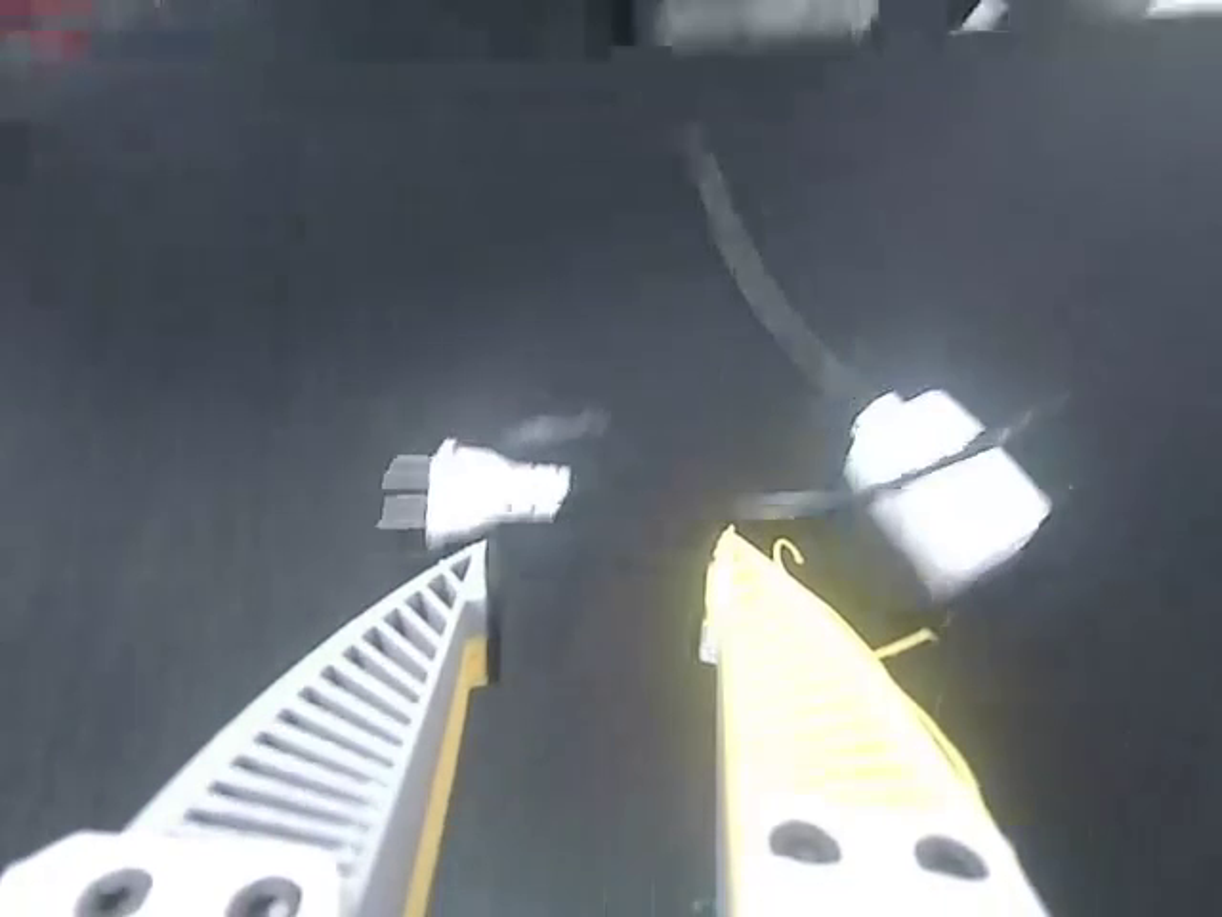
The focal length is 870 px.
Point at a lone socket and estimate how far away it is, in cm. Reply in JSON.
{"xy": [946, 486], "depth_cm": 27.5}
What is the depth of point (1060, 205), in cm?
33.8
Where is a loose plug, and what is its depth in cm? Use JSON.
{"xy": [478, 490], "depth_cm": 28.6}
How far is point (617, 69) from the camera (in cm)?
40.9
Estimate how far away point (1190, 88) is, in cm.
37.3
